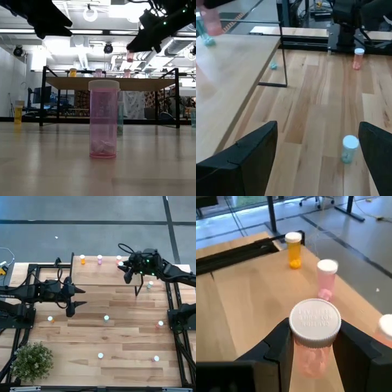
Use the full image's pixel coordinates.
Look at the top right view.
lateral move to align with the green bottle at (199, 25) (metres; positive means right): -0.222
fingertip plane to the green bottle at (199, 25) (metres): 0.279
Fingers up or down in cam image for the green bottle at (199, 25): up
